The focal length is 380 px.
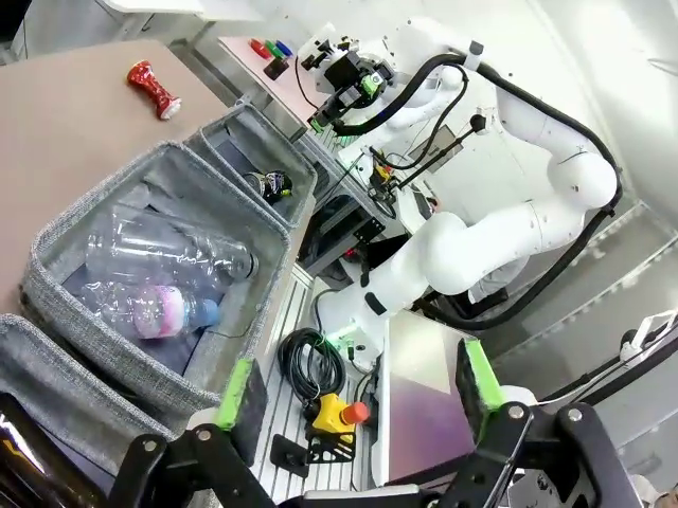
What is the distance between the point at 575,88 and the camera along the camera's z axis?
294.4 cm

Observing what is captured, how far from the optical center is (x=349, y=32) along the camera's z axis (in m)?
3.020

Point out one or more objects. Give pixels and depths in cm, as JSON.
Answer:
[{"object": "dark can", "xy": [273, 185], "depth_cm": 71.4}, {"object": "red can", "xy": [154, 88], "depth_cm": 58.8}]

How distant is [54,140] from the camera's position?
394 millimetres

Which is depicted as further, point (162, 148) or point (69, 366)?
point (162, 148)

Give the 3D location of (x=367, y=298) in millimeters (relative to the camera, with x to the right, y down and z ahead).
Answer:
(60, 85, 828)

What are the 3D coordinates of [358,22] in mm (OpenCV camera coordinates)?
(170, -2106, 2959)

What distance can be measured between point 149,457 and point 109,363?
0.230 meters

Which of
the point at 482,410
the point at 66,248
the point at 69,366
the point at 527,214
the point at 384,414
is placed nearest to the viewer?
the point at 482,410

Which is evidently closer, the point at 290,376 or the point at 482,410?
the point at 482,410

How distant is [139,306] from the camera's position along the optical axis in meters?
0.350

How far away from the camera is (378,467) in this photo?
706mm

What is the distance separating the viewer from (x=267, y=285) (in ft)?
1.512

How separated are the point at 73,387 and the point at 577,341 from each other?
3.329 m

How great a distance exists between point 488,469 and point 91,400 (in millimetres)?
285

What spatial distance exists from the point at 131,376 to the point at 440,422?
2.634 ft

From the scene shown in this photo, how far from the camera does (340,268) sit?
2574 millimetres

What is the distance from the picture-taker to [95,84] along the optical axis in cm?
50.8
